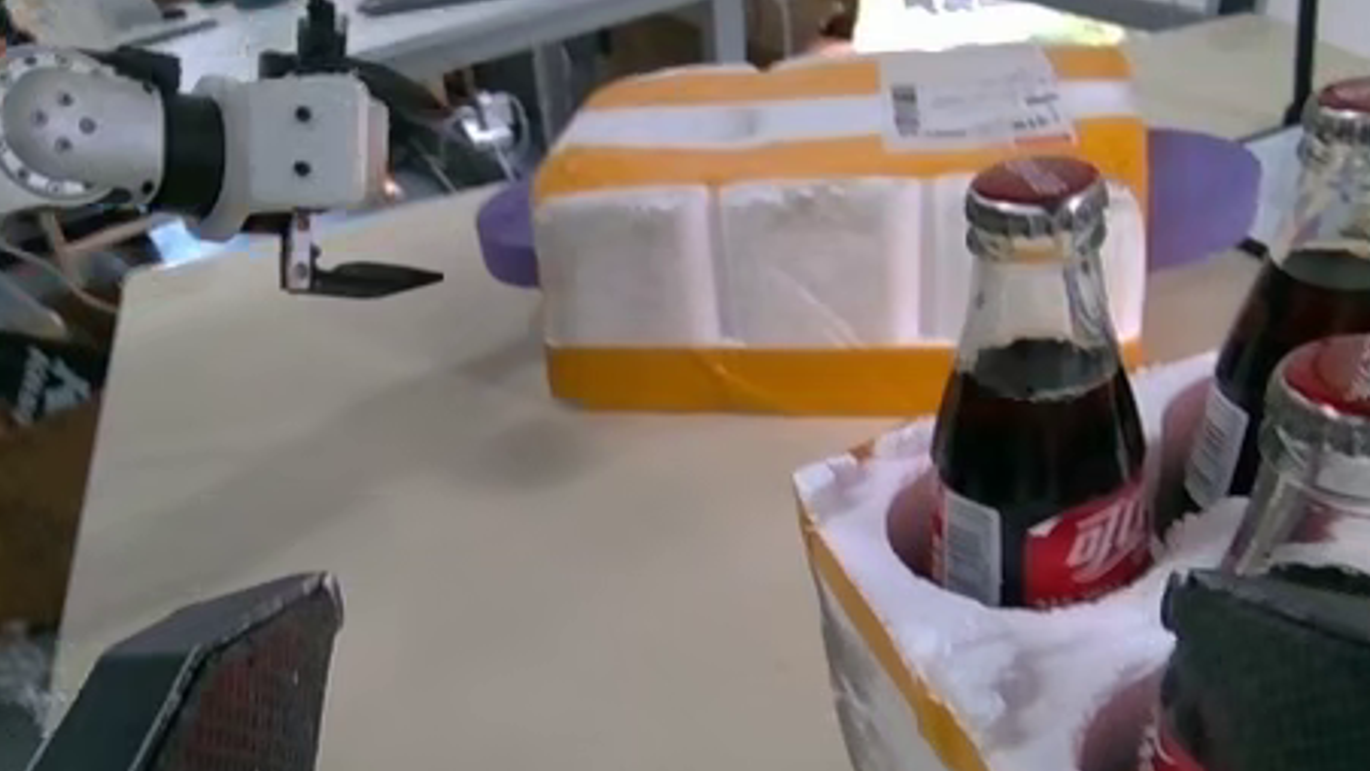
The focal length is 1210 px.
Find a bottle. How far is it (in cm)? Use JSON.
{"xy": [1037, 429], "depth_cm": 23.8}
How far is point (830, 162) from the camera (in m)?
0.464
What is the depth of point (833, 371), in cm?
49.6
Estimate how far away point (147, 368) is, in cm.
67.0
